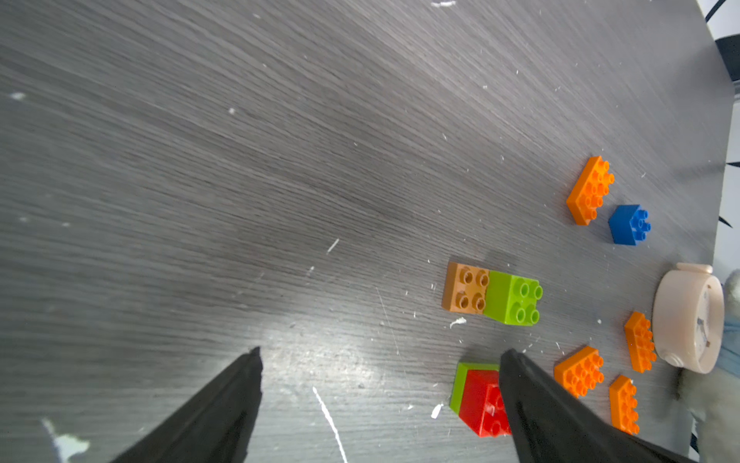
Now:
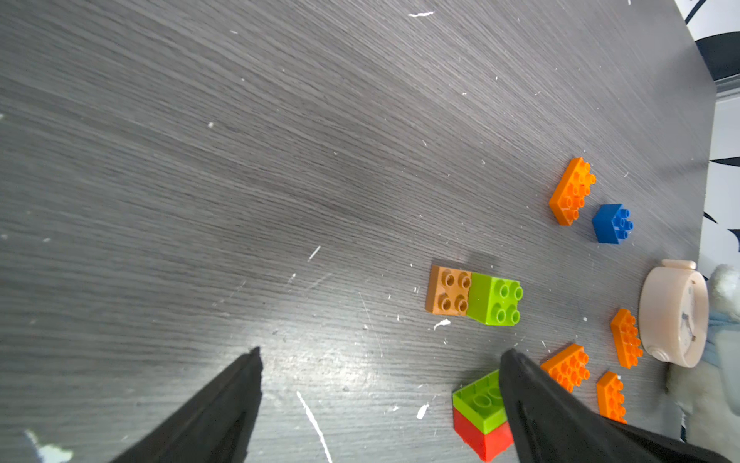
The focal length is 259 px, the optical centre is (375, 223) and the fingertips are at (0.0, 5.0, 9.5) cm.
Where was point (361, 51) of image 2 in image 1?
[383, 39]
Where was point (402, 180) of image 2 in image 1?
[421, 174]
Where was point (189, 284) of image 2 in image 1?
[207, 275]
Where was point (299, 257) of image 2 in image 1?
[318, 250]
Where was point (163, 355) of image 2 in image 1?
[180, 346]
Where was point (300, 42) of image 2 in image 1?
[322, 28]
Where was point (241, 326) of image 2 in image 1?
[259, 319]
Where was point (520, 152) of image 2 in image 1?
[539, 148]
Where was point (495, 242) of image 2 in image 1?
[513, 240]
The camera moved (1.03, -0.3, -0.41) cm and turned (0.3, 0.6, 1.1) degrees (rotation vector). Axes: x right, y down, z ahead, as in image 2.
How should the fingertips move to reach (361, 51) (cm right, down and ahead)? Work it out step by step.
Match in image 1: (383, 39)
Lens distortion: small
Without the rotation = (383, 39) rotated by (-0.3, -0.6, -1.1) degrees = (377, 41)
Shift in x = 377 - 361 = 16 px
Pixels from centre = 377 - 375 = 2 px
Depth = (focal length × move right - pixels from centre × move ahead) / shift = (259 × 1.03 - 2 × (-0.41)) / 16 = (266.77 - (-0.82)) / 16 = 267.59 / 16 = 16.7 cm
Right of the camera ≈ -0.9 cm
Down from the camera ≈ -10.4 cm
From the fingertips = (right, down, depth) - fingertips = (-0.9, -10.4, 16.7) - (0.0, 5.0, 9.5) = (-0.9, -15.4, 7.2) cm
Would closing now pinch that exact spot? no
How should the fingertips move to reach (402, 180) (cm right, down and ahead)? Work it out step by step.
Match in image 1: (421, 174)
Lens distortion: small
Without the rotation = (421, 174) rotated by (-0.3, -0.6, -1.1) degrees = (417, 175)
Shift in x = 417 - 402 = 15 px
Pixels from centre = 417 - 375 = 42 px
Depth = (focal length × move right - pixels from centre × move ahead) / shift = (259 × 1.03 - 42 × (-0.41)) / 15 = (266.77 - (-17.22)) / 15 = 283.99 / 15 = 18.9 cm
Right of the camera ≈ 2.0 cm
Down from the camera ≈ -2.9 cm
From the fingertips = (right, down, depth) - fingertips = (2.0, -2.9, 18.9) - (0.0, 5.0, 9.5) = (2.0, -7.9, 9.4) cm
Would closing now pinch that exact spot? no
